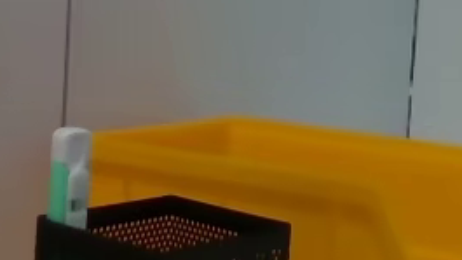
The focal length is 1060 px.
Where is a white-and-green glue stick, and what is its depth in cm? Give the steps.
Pixel: (68, 175)
Endpoints: (66, 223), (73, 127)
Apparent span = √((73 − 66)² + (223 − 127)²) = 96 px
Actual span ≈ 3.7 cm
Depth = focal length × actual span / apparent span = 1060 × 3.7 / 96 = 40.9 cm
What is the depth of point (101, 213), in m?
0.438
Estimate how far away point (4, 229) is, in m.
0.547
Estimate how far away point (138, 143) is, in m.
0.538
